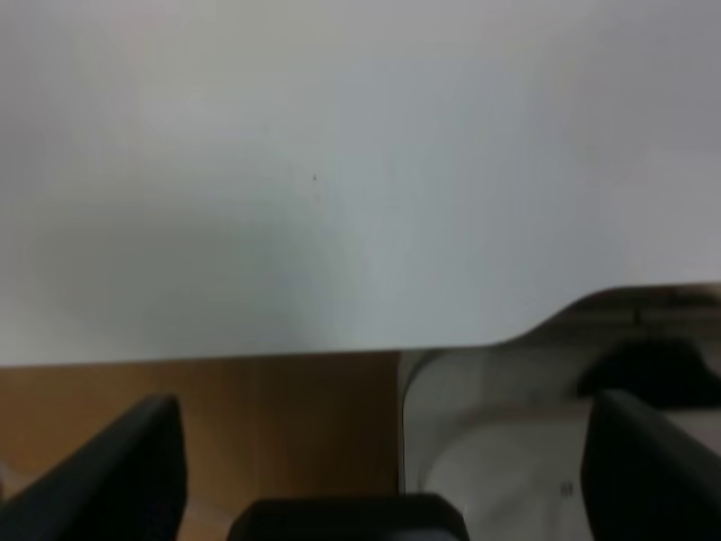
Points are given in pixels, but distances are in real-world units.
Please give distance of pixel (287, 274) from pixel (597, 218). Use a full sentence.

The distance of pixel (287, 274) from pixel (597, 218) is about 13.7 cm.

Please give distance of pixel (357, 86) from pixel (436, 211). Use a full sentence.

The distance of pixel (357, 86) from pixel (436, 211) is about 6.2 cm.

Please give distance of pixel (397, 287) from pixel (171, 500). Use a full sentence.

The distance of pixel (397, 287) from pixel (171, 500) is about 19.0 cm.

Camera distance of pixel (287, 274)? Use a full sentence.

The camera is separated from pixel (287, 274) by 29.4 cm.

What's farther from the viewpoint: pixel (171, 500) or pixel (659, 251)? Use a full sentence.

As for pixel (171, 500) and pixel (659, 251), the farther away is pixel (659, 251).

Please report the distance between the lens and pixel (597, 218). Use a full sentence.

The picture puts pixel (597, 218) at a depth of 29.9 cm.

What's the depth to pixel (357, 86)? Use a full sentence.

Pixel (357, 86) is at a depth of 28.6 cm.

Estimate the camera's range to pixel (436, 211). Use a full sentence.

The distance from the camera to pixel (436, 211) comes out to 29.5 cm.

